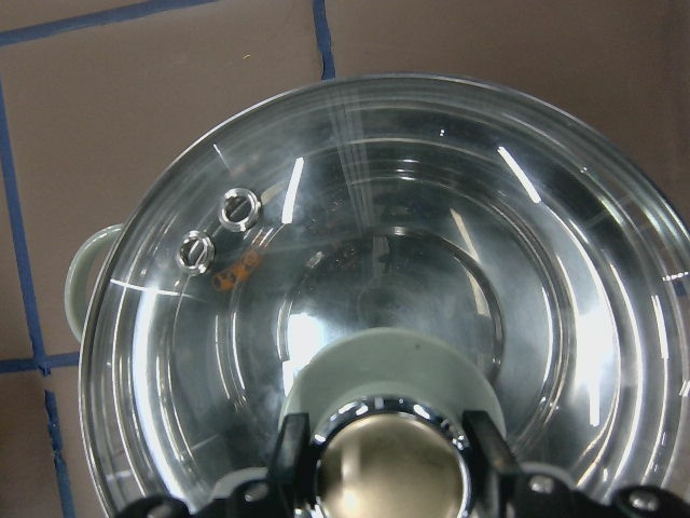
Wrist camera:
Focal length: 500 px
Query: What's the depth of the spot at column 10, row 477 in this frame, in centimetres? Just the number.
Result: 38.0
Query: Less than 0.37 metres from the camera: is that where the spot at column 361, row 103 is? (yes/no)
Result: Yes
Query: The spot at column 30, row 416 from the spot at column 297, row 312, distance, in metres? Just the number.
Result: 0.242
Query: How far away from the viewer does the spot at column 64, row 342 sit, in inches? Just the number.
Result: 14.5
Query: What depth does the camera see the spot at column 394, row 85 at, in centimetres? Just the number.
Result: 20.4
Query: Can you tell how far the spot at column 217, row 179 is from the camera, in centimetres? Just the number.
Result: 22.1
